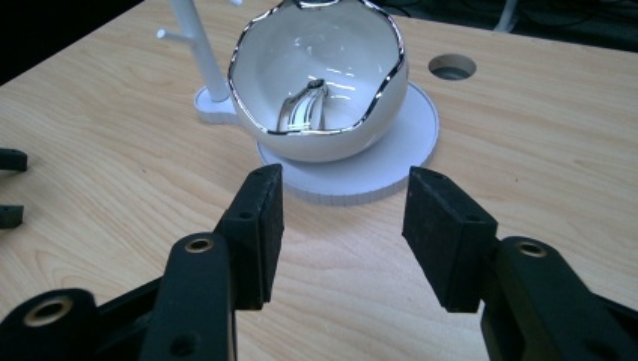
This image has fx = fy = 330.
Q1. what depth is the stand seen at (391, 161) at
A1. approx. 10.6 inches

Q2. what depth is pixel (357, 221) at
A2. approx. 10.1 inches

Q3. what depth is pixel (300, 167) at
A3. approx. 11.0 inches

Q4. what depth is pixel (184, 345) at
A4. approx. 1.9 inches

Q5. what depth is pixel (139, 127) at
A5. approx. 14.3 inches

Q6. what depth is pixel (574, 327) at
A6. approx. 2.0 inches

